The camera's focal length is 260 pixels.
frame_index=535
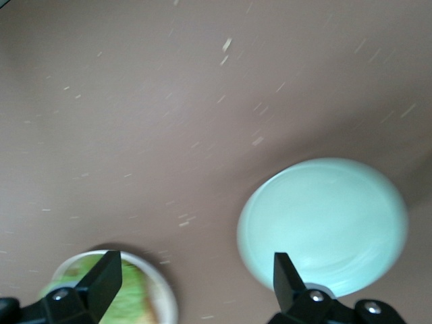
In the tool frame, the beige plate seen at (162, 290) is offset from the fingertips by 7 centimeters to the left, 17 centimeters down and 23 centimeters forward.
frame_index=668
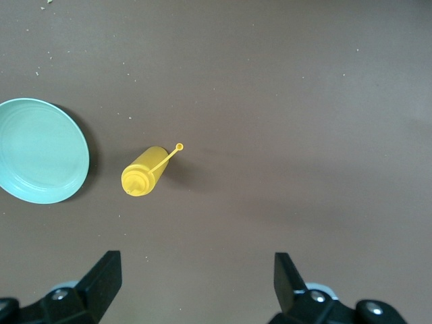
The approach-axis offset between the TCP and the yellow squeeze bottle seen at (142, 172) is 20 centimeters.
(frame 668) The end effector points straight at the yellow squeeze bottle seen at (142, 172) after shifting 9 centimeters to the left and 2 centimeters up.
